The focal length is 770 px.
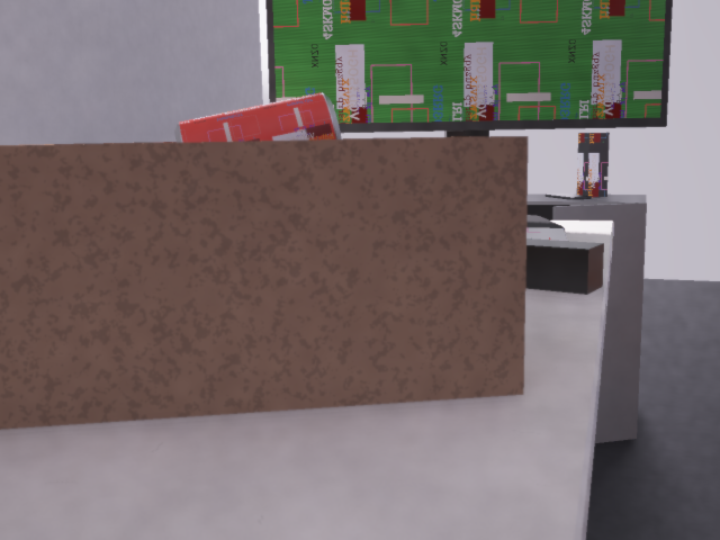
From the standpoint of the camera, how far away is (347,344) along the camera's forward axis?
0.348 m

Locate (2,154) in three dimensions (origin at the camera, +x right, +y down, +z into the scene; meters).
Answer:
(-0.145, -0.047, 0.315)

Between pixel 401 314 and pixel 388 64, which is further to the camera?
pixel 388 64

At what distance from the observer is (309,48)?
0.967m

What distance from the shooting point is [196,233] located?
0.330 m

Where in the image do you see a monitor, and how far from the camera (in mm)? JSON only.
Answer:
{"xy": [475, 63], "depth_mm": 971}

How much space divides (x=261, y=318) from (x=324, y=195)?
0.200 ft

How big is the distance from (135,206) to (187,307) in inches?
1.90

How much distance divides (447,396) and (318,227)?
0.099 m

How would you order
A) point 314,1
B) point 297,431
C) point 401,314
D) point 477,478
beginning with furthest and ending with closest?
point 314,1, point 401,314, point 297,431, point 477,478

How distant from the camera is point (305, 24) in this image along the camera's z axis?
0.962 metres

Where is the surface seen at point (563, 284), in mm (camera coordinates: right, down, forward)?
(157, 11, 596)

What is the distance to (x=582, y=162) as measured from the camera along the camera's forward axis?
244.3 cm

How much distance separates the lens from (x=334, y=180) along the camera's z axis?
1.099ft

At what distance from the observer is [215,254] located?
1.093 feet

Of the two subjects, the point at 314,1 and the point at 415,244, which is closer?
the point at 415,244

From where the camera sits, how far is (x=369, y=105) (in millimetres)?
979

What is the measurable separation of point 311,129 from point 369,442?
0.327m
